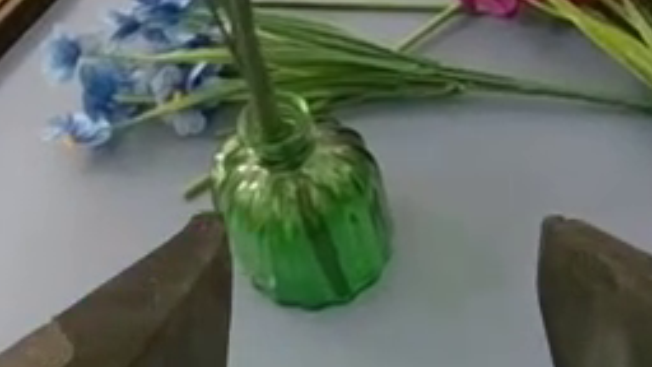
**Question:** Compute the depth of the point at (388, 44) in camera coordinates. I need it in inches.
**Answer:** 16.3 in

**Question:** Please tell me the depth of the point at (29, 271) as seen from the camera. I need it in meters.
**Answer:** 0.372 m

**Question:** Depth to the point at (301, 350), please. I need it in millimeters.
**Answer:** 324 mm

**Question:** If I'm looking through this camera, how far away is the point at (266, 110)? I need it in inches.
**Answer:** 11.4 in

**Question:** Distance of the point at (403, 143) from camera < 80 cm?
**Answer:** yes

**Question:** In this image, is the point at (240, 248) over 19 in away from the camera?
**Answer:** no

